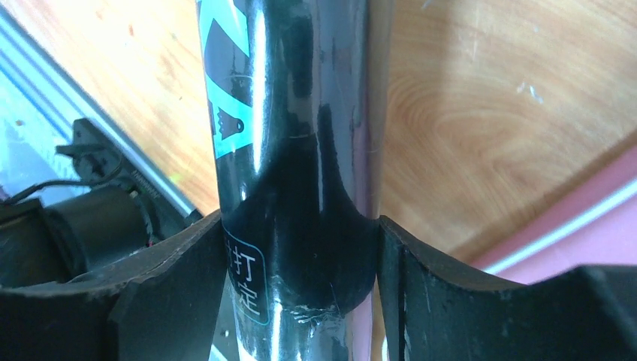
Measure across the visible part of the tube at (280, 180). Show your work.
True span ≈ 5.5 cm
Edges: (217, 180), (380, 180)
Apparent span = 380 - 217 = 163 px
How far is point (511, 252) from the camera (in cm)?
12.8
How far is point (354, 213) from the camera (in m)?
0.104
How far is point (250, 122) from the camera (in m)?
0.091
